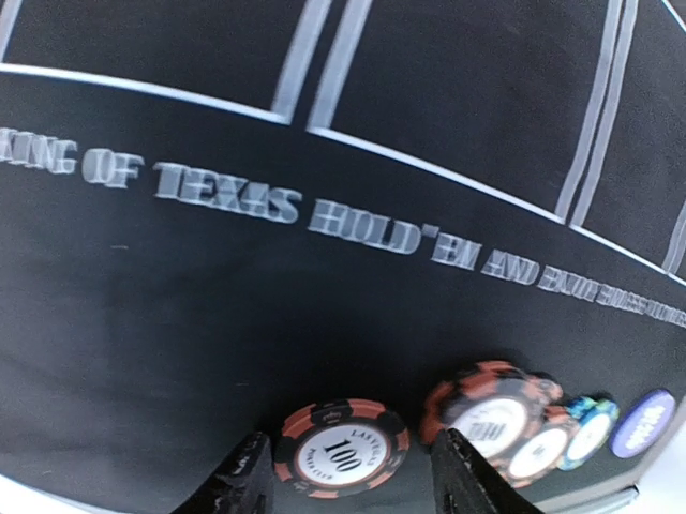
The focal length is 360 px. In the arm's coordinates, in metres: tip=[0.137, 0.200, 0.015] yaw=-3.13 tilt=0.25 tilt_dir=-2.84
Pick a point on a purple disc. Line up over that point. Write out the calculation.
Purple disc: pixel (641, 423)
Spot straight below the gripper: (353, 449)
Error right in the picture ≈ 0.165 m
Error up in the picture ≈ -0.059 m (measured parallel to the ground, though from here the point appears above the landing spot)
Picture right, in the arm's axes = (cos(yaw), sin(yaw)) = (cos(-3.13), sin(-3.13)) = (-1.000, -0.012)
Picture up, in the arm's axes = (-sin(yaw), cos(yaw)) = (0.012, -1.000)
Move = error right * picture right + error up * picture up = 0.165 * (-1.000, -0.012) + (-0.059) * (0.012, -1.000) = (-0.166, 0.057) m
New position = tip + move = (0.137, 0.200) + (-0.166, 0.057) = (-0.029, 0.257) m
Distance to move = sqrt((-0.166)^2 + 0.057^2) = 0.176 m
Already lined up (within 0.02 m)? 0.176 >= 0.02, so no
